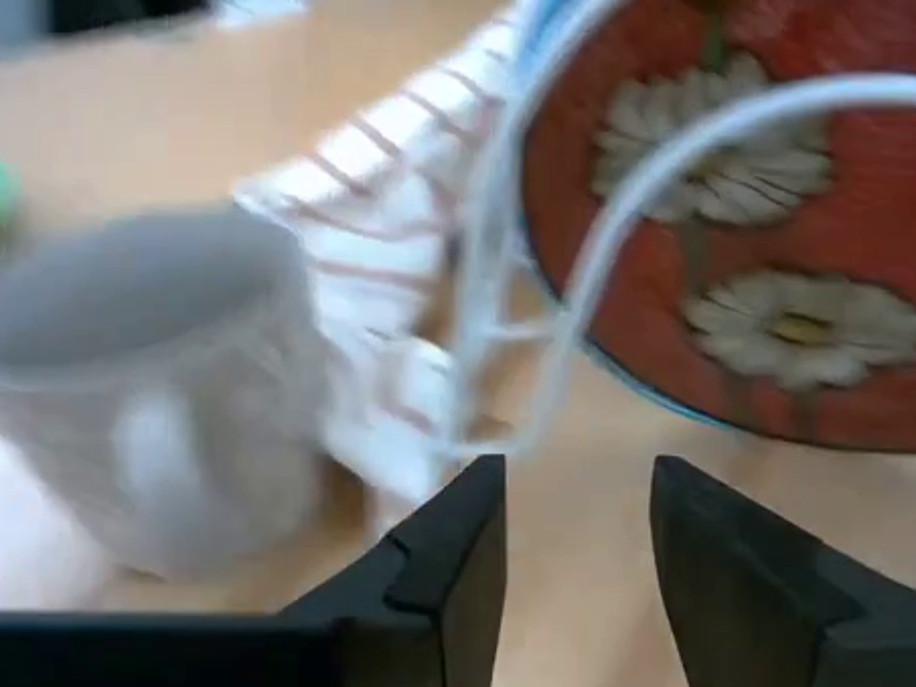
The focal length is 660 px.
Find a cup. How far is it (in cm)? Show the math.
Pixel: (124, 347)
Edges: (84, 234), (226, 562)
Span in the image = √((226 - 84)² + (562 - 234)²) = 357 px
Physical span ≈ 12.5 cm
Distance = focal length · physical span / span in the image = 660 · 12.5 / 357 = 23.1 cm
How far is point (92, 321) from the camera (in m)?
0.221
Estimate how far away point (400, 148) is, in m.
0.304
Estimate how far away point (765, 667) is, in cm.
6.4
